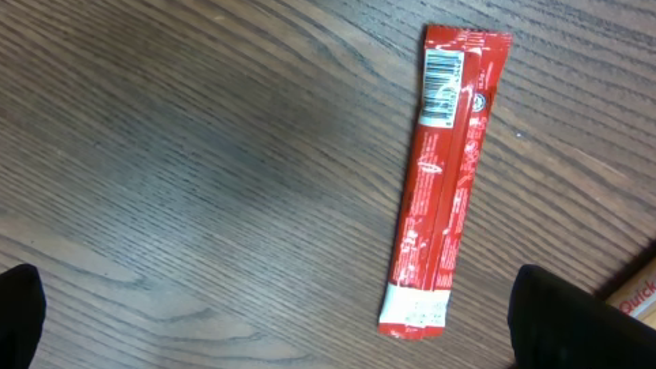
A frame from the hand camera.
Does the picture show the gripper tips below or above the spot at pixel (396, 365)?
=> above
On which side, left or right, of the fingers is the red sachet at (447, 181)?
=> right
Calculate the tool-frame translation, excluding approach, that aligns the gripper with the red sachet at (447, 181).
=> 82 millimeters to the right, 37 millimeters down
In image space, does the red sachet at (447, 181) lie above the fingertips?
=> yes
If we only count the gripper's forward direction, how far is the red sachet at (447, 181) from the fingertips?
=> 102 millimeters
